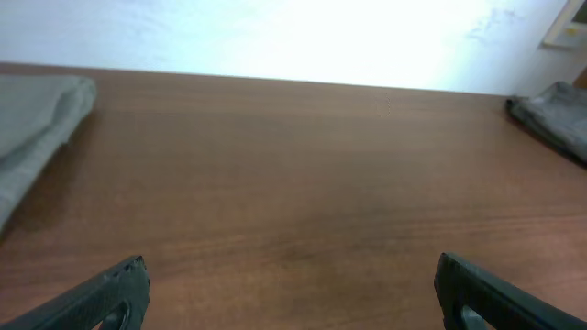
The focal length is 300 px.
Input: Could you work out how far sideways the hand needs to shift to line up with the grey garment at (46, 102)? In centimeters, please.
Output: left 28.2
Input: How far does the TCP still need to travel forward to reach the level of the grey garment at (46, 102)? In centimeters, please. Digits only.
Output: 26.1
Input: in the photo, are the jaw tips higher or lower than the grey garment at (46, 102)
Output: lower
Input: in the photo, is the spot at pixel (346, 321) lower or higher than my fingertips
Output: lower
